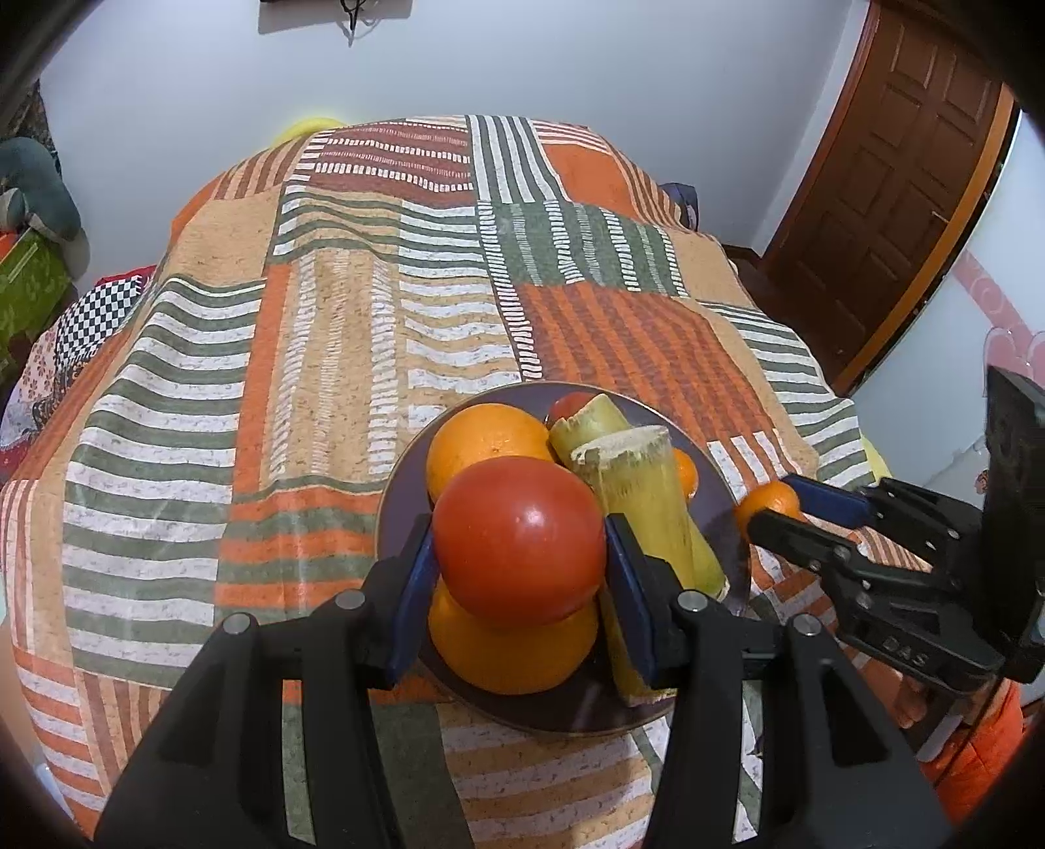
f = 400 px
Is the red tomato at 516,526 sitting left or right of the striped patchwork cloth at 353,281 in the photo?

right

what's the camera-frame offset from the large orange at 484,432 to the red tomato at 516,526 (left/right, up/down, forward/back)? In cm, please. Count left and down and forward as positive.

-1.6, 2.0, -8.2

The striped patchwork cloth at 353,281 is the target. Does the red tomato at 516,526 need to go farther from the camera or closer to it to reach it? Answer with one word.

farther

What vertical direction in the picture is the round purple plate at 586,703 from the large orange at 484,432, up or down?

down

Destination is the red tomato at 516,526. Moving the round purple plate at 586,703 there: closer to the camera or farther from the camera?

closer

To bring the striped patchwork cloth at 353,281 over to the red tomato at 516,526, does the robot need to move it down or up in the image?

down

Considering the gripper fingers open to 3.1 cm, is the red tomato at 516,526 too wide to fit between them?

yes

Left or right: which way does the striped patchwork cloth at 353,281 travel to reach the round purple plate at 586,703 in this shot?

right

